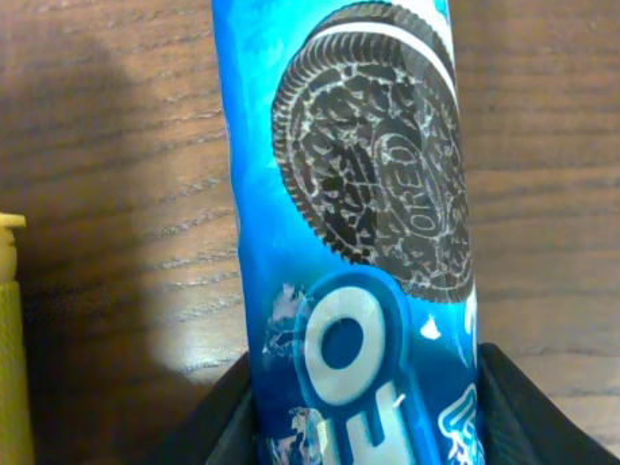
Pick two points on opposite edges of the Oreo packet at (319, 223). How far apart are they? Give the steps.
Actual size ≈ 3.6 cm
Endpoints: (240, 232), (466, 209)
Size in the image = √((466 − 240)² + (232 − 209)²) = 227 px
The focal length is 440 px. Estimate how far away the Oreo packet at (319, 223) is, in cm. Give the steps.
Distance from the camera = focal length × actual size ÷ size in the image = 440 × 3.6 ÷ 227 = 7.0 cm
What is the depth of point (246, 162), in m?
0.07
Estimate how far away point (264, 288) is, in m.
0.07
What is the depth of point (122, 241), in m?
0.10
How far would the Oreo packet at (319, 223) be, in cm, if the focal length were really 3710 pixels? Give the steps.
Distance from the camera = focal length × actual size ÷ size in the image = 3710 × 3.6 ÷ 227 = 58.8 cm
